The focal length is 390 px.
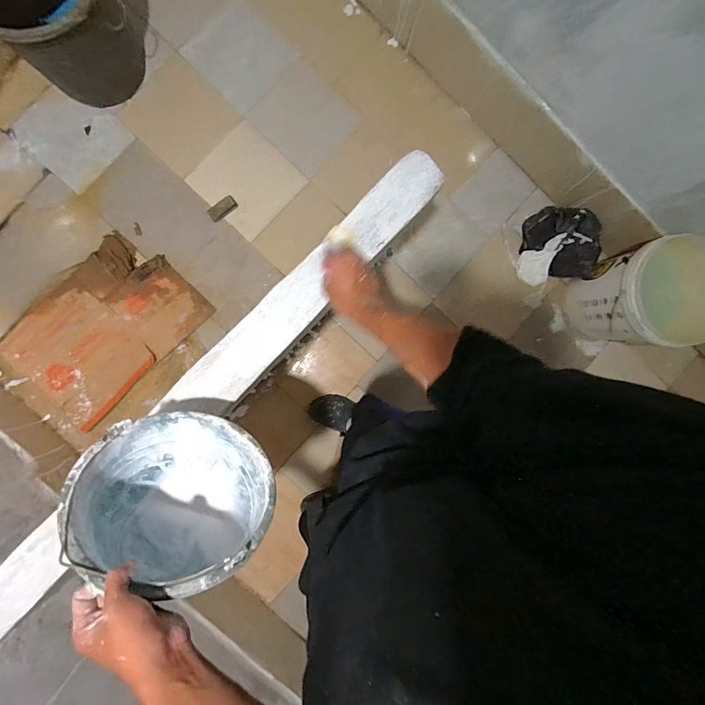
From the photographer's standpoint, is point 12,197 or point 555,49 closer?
point 555,49

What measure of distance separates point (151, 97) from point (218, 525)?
4.724ft

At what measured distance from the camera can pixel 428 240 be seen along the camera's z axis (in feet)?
4.604

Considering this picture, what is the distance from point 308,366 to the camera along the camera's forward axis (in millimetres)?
1383

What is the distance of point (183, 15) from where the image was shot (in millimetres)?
1330

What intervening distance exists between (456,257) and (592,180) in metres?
0.491

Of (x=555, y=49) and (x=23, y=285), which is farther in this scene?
(x=23, y=285)

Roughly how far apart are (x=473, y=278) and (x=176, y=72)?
126.8cm

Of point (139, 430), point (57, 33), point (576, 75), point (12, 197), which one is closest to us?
point (139, 430)

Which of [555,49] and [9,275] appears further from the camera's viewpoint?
[9,275]

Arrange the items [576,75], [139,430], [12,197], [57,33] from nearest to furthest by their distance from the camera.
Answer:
[139,430] < [57,33] < [576,75] < [12,197]

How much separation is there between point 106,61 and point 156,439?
1.356 m

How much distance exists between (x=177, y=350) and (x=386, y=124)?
1.127 metres

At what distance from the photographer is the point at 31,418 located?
1.270m

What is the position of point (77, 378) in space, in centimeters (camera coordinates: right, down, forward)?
(-90.5, 8.7, 128.7)

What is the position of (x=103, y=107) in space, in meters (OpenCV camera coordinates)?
(-0.835, -0.820, 1.309)

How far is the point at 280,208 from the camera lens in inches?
53.06

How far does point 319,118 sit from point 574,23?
85.2cm

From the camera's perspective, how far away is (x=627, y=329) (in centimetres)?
124.5

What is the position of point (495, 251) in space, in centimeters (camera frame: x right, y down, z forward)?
(52.0, -36.7, 142.1)

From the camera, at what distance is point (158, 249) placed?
4.390 feet

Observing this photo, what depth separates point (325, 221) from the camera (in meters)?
1.343

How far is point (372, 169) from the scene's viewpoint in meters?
1.348
